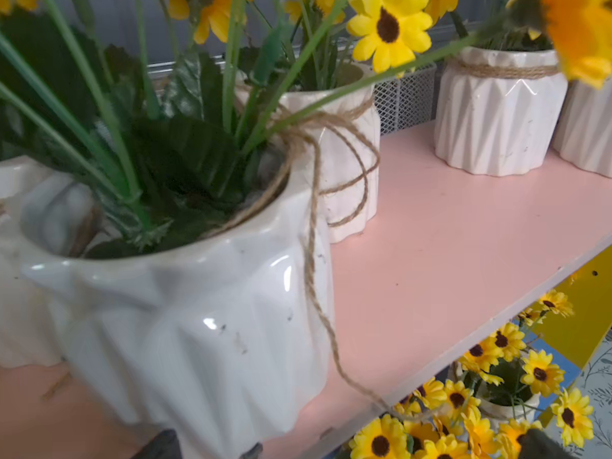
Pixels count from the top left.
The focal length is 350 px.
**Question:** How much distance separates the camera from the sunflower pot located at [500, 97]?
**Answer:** The depth is 9.2 inches.

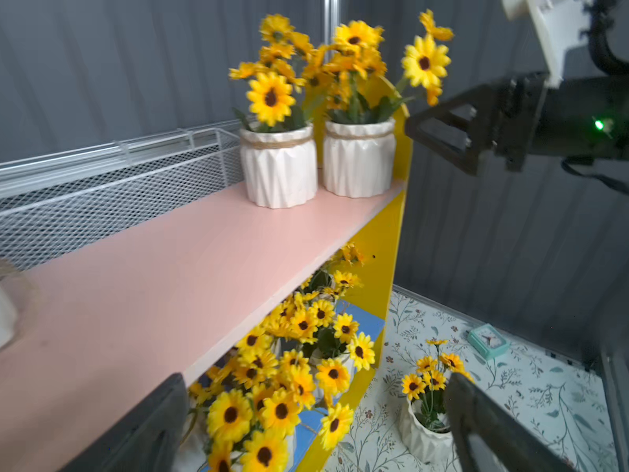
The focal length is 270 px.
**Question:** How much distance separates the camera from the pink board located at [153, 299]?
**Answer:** The depth is 7.8 inches.

